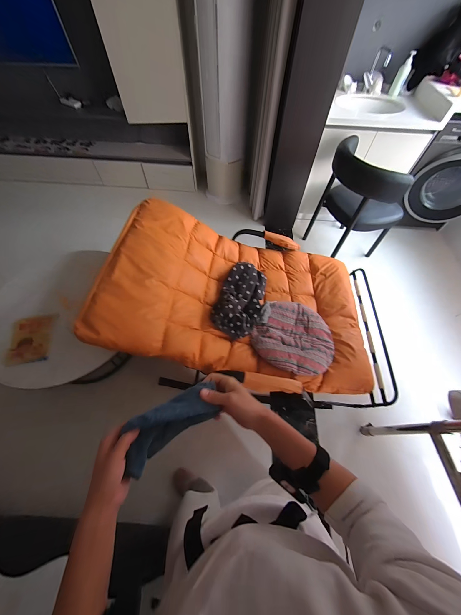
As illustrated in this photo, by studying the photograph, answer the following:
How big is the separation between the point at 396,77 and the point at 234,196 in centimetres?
145.1

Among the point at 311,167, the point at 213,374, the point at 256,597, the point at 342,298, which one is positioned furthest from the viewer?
the point at 311,167

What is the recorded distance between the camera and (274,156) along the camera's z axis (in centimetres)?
169.2

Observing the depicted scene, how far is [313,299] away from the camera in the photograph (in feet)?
4.326

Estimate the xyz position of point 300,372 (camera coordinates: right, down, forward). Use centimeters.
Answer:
(32.4, 29.8, 102.7)

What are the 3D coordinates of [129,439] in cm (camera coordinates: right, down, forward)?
(-16.2, 21.1, 35.6)

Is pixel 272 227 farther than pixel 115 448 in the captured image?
Yes

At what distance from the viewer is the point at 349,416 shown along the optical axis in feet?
4.160

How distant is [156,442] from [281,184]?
6.548 feet

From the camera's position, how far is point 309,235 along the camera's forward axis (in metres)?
1.977

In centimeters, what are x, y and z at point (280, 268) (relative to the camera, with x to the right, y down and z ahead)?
(31.4, -24.7, 140.0)

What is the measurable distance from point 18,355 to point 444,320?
230.4 cm

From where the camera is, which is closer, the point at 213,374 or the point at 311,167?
the point at 213,374

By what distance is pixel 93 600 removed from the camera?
0.885 feet

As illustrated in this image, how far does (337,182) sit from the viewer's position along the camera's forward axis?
1568mm

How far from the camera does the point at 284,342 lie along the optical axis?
44.18 inches

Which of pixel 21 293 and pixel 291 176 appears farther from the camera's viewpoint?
pixel 291 176

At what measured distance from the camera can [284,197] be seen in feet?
6.285

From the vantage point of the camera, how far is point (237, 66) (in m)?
1.479

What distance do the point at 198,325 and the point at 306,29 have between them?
1.569m

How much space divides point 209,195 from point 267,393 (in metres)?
2.032

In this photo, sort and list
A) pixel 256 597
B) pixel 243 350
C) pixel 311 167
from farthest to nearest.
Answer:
pixel 311 167 → pixel 243 350 → pixel 256 597

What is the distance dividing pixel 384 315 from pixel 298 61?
174.1cm
